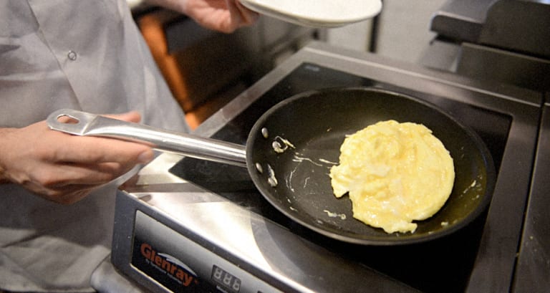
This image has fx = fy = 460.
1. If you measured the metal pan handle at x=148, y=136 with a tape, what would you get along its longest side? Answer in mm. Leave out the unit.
203
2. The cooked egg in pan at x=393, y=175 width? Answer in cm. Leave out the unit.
11.9
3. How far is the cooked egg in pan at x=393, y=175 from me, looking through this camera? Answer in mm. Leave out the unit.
490
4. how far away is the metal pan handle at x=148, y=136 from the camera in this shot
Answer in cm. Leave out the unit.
45.6
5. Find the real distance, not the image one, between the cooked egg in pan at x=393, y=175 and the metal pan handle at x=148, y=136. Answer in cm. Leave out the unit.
25.9
